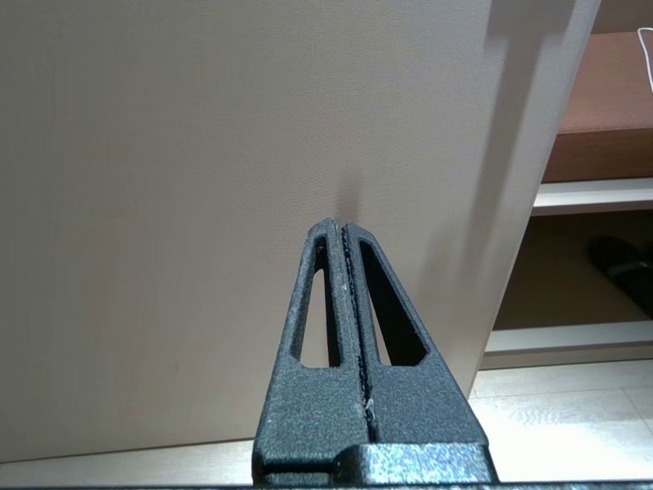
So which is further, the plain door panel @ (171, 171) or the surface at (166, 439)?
the surface at (166, 439)
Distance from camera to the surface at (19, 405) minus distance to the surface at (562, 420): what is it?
Around -184 mm, I think.
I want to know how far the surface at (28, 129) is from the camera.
It's roughly 414 mm from the lens.
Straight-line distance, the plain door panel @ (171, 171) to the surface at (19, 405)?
524 mm or so.
